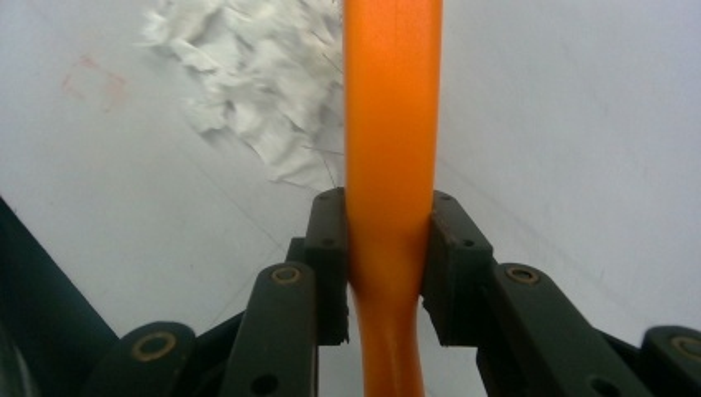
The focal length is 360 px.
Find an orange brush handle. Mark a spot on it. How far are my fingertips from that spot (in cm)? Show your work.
Where the fingertips would meet: pixel (378, 219), depth ~ 11.2 cm
Orange brush handle: pixel (392, 27), depth ~ 7.8 cm
Forward = object depth - fingertip depth = 7.8 - 11.2 = -3.4 cm
Right of the fingertips ~ 0.1 cm
Down from the fingertips ~ -4.4 cm
Distance = sqrt(forward**2 + right**2 + down**2) = sqrt((-3.4)**2 + 0.1**2 + (-4.4)**2) = 5.6 cm
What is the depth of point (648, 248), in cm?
16.7
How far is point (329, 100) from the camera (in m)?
0.20
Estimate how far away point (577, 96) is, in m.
0.18
